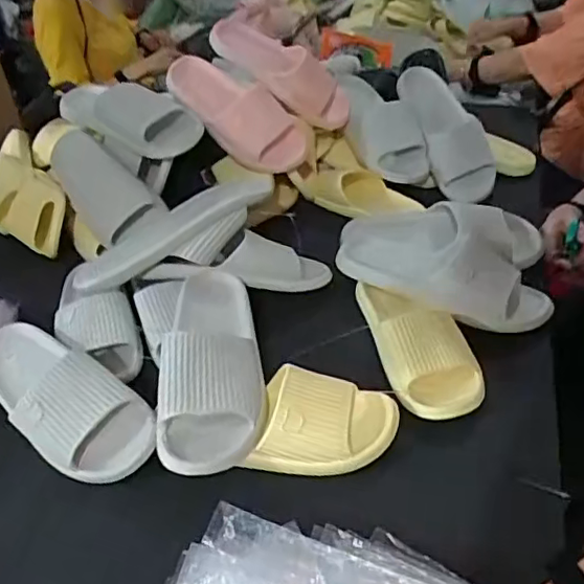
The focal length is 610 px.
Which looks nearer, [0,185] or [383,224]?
[383,224]

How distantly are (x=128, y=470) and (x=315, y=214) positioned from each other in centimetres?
58.7

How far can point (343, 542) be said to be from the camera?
1.730 ft

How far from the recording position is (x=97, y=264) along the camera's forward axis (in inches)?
37.59

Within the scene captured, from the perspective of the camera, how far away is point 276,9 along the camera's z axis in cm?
244.6

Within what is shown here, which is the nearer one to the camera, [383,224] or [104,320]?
[104,320]

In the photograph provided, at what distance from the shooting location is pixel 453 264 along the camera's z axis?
815mm

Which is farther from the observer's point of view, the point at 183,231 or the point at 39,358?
the point at 183,231

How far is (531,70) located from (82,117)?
1.019 meters

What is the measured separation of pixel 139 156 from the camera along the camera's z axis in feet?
3.258

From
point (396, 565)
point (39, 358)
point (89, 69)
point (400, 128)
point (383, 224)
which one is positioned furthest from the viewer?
point (89, 69)

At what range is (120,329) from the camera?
79.1cm

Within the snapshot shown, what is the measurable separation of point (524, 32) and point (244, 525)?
176.8cm

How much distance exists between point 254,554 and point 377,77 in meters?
0.975

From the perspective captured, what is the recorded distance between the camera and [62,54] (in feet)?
5.640

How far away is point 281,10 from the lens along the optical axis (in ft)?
8.071

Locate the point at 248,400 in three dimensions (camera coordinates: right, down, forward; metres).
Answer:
(-0.047, 0.118, 0.666)

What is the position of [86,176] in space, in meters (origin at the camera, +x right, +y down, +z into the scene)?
(-0.349, -0.196, 1.039)

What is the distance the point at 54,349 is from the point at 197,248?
0.240m

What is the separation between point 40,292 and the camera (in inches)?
39.80

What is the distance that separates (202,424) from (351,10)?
72.77 inches

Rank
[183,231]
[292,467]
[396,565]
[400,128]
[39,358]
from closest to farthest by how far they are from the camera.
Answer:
[396,565]
[292,467]
[39,358]
[183,231]
[400,128]

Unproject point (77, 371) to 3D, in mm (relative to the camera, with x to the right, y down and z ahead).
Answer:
(-241, 89, 688)
